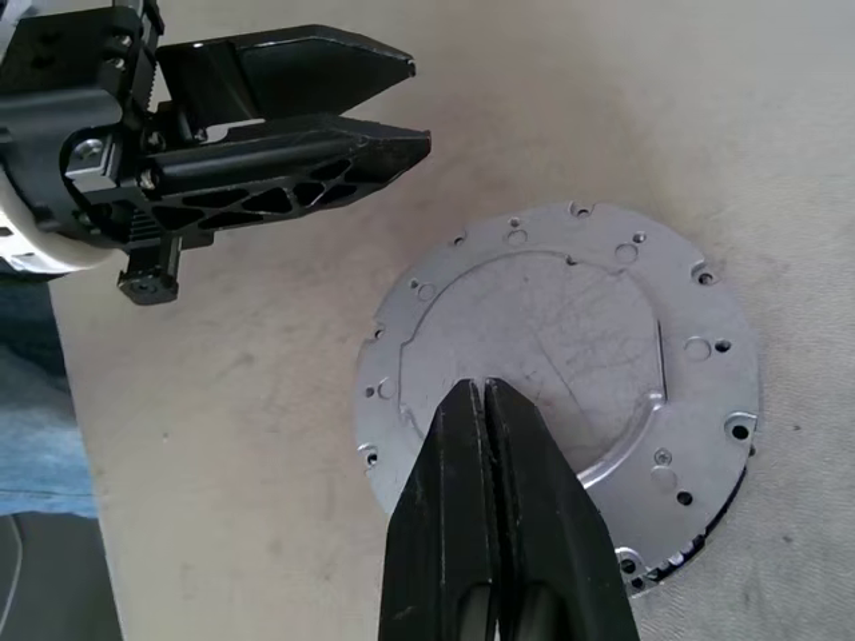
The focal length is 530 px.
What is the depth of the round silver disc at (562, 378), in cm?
10.4
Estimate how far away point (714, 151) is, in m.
0.154
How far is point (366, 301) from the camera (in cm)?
18.8
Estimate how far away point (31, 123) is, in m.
0.112
